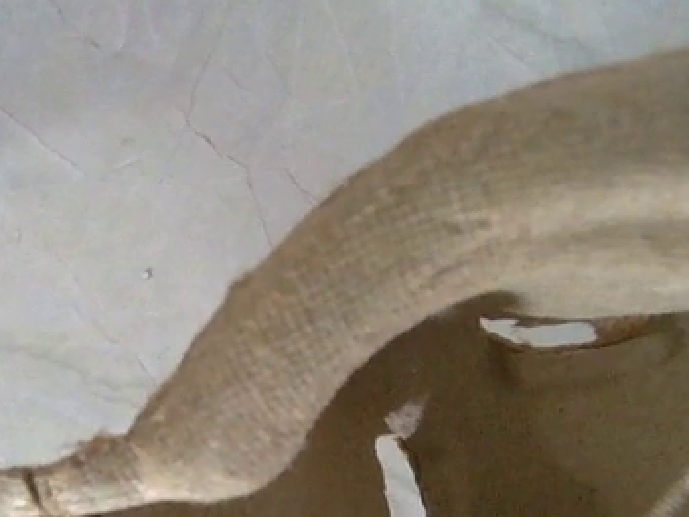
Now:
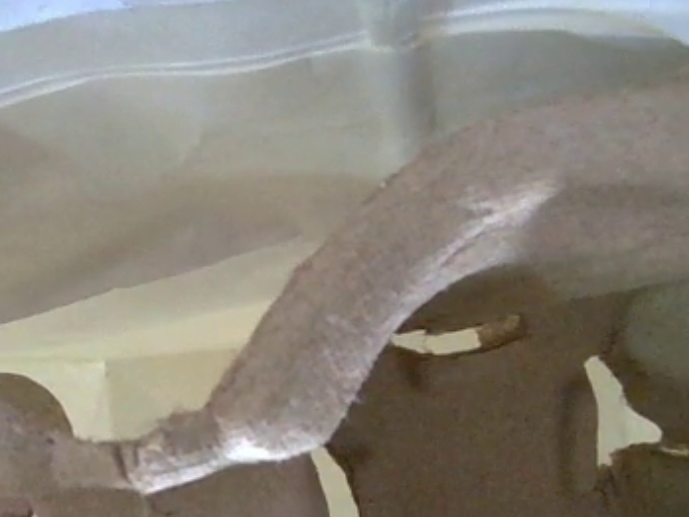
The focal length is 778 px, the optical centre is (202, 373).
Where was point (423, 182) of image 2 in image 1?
moved
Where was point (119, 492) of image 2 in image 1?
moved
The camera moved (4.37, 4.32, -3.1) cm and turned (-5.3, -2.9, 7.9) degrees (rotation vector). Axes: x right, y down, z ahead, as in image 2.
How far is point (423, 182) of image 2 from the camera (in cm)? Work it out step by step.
Match in image 1: it moved, so can't triangulate
Estimated depth ≈ 6.0 cm
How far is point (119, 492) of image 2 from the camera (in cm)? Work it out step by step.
Match in image 1: it moved, so can't triangulate
Estimated depth ≈ 6.3 cm
